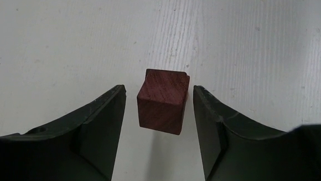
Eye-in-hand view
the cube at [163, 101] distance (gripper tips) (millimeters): 17
